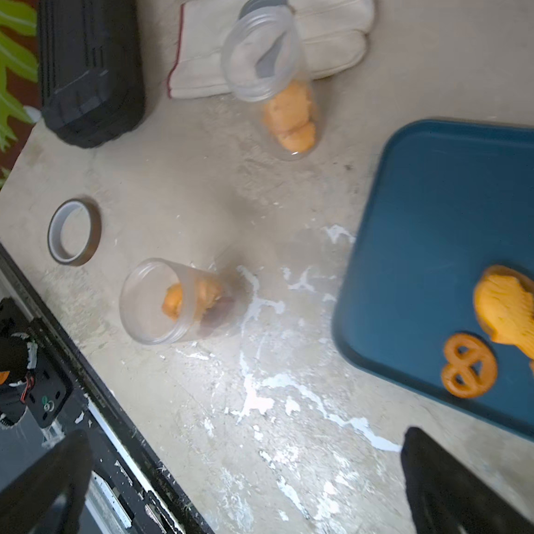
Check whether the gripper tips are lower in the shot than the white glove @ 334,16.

yes

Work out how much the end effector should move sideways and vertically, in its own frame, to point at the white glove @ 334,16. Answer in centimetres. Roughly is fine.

9 to the right, then 16 up

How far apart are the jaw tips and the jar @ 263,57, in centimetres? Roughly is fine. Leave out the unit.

25

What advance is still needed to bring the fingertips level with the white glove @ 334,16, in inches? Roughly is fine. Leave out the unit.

14

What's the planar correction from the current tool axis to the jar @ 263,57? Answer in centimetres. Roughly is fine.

1 to the right, then 12 up

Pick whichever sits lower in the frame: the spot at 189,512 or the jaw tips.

the spot at 189,512

